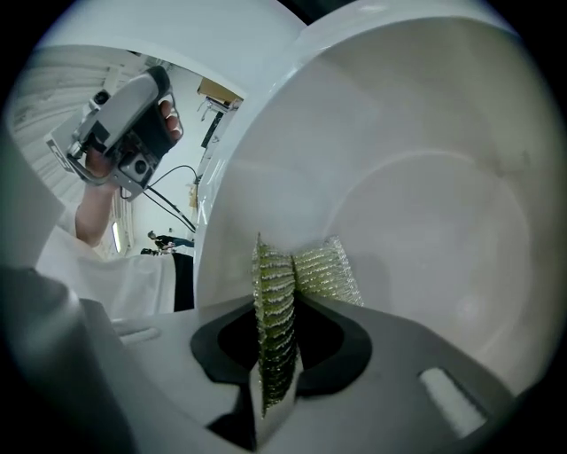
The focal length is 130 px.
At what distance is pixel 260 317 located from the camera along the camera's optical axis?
7.5 cm

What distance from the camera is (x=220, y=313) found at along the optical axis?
64 millimetres

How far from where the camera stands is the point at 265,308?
0.254 ft

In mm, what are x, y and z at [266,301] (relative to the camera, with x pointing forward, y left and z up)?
(80, 11, -48)

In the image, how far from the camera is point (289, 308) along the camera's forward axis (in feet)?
0.281

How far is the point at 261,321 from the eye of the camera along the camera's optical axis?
0.242ft

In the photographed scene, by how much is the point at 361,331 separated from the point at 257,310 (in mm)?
61

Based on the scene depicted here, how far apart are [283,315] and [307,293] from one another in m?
0.025

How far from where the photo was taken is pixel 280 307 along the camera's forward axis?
8.2 cm

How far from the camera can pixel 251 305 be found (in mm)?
77

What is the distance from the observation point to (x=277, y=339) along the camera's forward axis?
0.073 m

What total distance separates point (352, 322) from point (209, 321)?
0.239ft

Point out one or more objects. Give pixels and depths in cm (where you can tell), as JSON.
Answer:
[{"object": "pan", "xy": [425, 177]}, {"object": "scrubber", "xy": [275, 330], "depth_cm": 7.4}]

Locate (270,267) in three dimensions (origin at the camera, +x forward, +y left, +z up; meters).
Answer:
(0.090, 0.008, -0.028)
